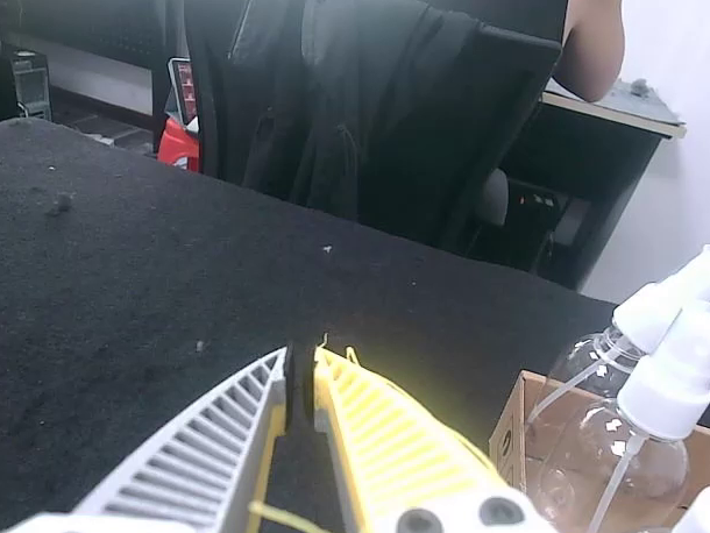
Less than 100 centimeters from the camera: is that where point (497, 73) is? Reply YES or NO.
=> YES
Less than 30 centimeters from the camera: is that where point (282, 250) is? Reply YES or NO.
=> NO
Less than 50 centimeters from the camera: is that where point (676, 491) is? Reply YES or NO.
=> YES
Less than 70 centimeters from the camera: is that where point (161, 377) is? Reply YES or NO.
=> YES
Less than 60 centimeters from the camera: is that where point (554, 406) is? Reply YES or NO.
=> YES
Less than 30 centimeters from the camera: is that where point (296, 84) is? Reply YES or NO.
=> NO
